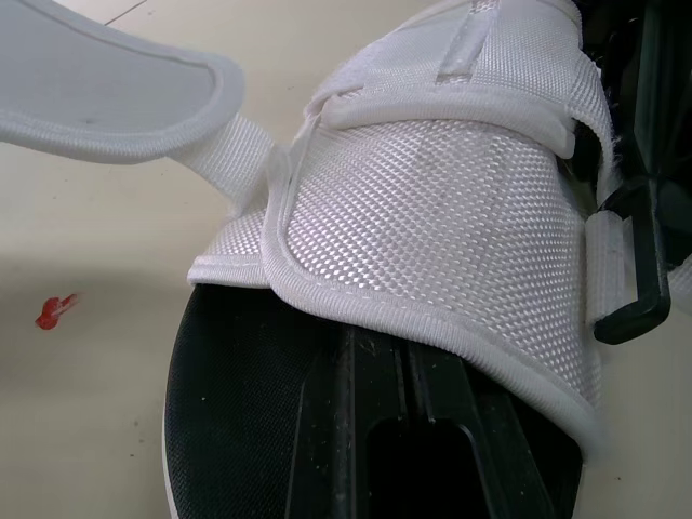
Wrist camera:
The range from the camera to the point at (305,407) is sixty-three millimetres.
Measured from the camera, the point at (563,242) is eighty-four millimetres away.
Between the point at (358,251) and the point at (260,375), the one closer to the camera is the point at (358,251).
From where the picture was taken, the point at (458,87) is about eighty-seven millimetres away.
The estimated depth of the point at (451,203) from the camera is seventy-seven millimetres.
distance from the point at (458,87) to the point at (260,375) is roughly seventy-five millimetres
